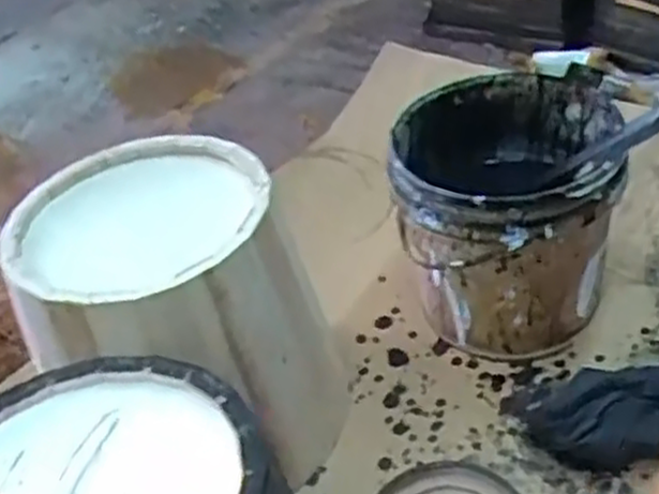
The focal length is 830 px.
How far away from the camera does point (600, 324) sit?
0.671m

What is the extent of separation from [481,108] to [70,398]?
1.382 feet

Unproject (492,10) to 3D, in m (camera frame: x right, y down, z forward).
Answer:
(0.211, -0.306, 1.068)

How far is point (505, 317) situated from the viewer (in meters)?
0.649

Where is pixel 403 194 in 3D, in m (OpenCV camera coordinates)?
(0.055, -0.039, 0.616)

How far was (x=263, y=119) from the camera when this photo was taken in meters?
1.047

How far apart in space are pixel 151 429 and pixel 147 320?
9.5 cm

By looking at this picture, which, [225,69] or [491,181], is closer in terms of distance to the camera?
[491,181]

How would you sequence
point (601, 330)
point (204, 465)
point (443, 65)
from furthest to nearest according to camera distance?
1. point (443, 65)
2. point (601, 330)
3. point (204, 465)

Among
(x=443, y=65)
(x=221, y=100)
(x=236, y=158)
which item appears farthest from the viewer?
(x=221, y=100)

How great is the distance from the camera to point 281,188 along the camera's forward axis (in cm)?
89.5

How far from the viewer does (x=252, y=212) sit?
1.758 feet

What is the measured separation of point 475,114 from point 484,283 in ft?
0.521

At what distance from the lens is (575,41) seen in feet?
3.363

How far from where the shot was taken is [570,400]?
602 mm

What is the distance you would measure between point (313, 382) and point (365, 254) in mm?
238

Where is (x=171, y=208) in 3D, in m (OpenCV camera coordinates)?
(-0.108, -0.026, 0.571)

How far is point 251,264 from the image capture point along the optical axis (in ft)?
1.728

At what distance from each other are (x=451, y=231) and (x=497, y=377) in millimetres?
137

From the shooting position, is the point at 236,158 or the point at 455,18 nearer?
the point at 236,158

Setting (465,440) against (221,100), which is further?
(221,100)

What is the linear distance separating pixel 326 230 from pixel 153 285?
14.93 inches

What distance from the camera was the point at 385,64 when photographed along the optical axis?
944mm
